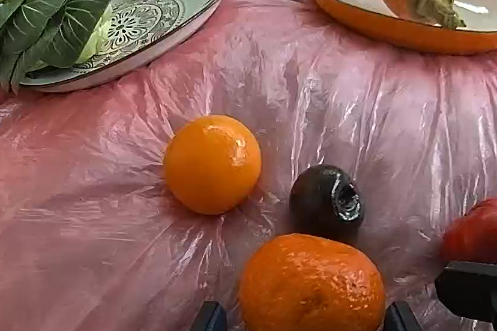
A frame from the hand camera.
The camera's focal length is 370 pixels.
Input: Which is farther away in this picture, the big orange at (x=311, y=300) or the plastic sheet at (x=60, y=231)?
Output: plastic sheet
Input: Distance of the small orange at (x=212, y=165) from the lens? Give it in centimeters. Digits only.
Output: 12.6
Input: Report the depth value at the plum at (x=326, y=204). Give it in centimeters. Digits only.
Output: 12.4
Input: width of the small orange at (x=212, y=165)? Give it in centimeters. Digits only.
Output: 3.7
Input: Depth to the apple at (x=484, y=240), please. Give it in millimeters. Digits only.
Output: 111
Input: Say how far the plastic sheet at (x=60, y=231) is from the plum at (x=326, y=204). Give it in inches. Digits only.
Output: 4.0
